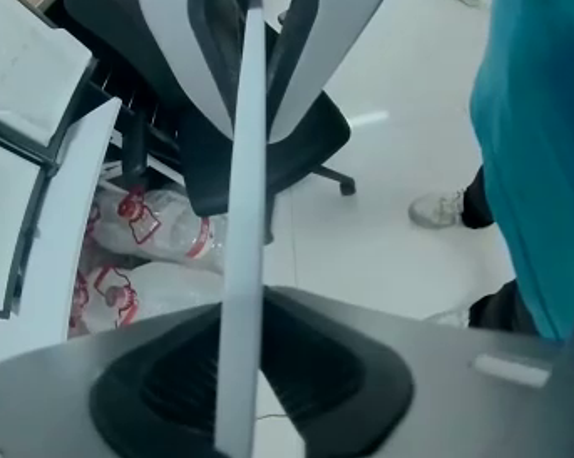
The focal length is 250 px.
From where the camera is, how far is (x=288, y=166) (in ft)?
2.154

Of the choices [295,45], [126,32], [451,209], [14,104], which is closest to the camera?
[295,45]

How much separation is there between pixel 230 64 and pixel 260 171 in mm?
47

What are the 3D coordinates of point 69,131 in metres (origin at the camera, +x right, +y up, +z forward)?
(-0.618, 0.254, 0.518)

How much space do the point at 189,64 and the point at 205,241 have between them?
0.844 metres

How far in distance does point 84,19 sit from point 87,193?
0.545 meters

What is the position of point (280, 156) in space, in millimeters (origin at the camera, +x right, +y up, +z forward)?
(-14, 193, 661)

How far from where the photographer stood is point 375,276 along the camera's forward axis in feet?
3.134

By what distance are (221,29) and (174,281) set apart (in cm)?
79.5

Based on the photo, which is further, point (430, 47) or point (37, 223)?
point (430, 47)

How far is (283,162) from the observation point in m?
0.658

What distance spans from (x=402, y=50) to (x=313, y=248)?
1.049 metres

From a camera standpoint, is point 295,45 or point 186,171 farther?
point 186,171

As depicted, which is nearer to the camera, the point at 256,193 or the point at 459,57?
the point at 256,193

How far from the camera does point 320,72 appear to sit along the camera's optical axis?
88 millimetres

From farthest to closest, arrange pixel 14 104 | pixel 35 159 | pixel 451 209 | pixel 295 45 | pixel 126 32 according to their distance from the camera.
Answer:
1. pixel 451 209
2. pixel 126 32
3. pixel 35 159
4. pixel 14 104
5. pixel 295 45

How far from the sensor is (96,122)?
0.475m

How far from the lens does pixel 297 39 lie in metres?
0.079

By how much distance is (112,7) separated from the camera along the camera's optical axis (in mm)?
411

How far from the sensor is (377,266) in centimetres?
96.0

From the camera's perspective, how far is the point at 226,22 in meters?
0.084

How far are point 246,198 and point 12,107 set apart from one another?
0.684m

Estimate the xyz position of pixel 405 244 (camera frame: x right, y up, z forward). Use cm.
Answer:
(43.7, -6.9, 94.4)
